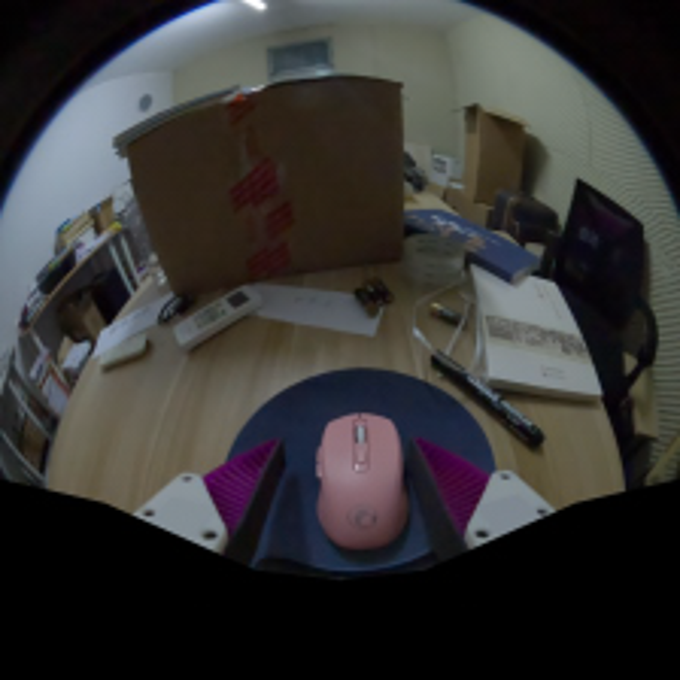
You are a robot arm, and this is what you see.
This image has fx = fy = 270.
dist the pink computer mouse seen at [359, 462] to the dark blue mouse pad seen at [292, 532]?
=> 79 mm
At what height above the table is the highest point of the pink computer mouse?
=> 42 mm
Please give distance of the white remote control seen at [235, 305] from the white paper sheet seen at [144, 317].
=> 222 mm
